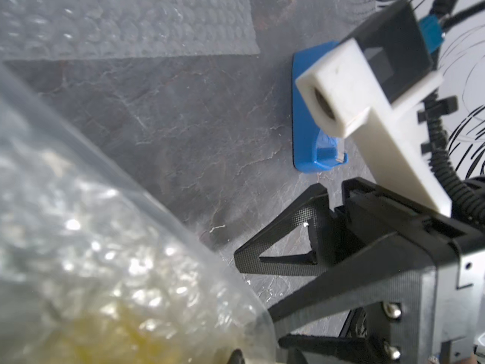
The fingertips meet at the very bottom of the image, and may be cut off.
1. Which way should I jog the tool to line it up with the bubble wrap @ (52, 22), left or right?
left
2. Quick check: fingertips to the bubble wrap @ (52, 22), along the approach axis, how far? Answer in millimetres. Digits only.
75
3. Point the gripper at the bubble wrap @ (52, 22): going by the camera picture, up or down?
up
